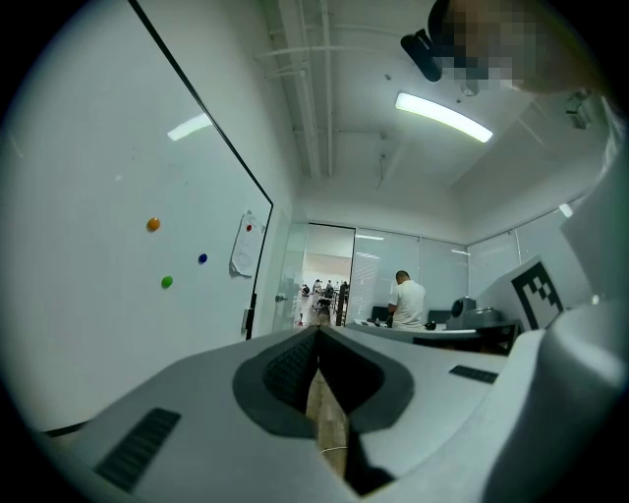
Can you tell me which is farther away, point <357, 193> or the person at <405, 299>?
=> point <357, 193>
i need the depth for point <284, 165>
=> about 6.4 ft
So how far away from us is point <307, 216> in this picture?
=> about 9.1 ft
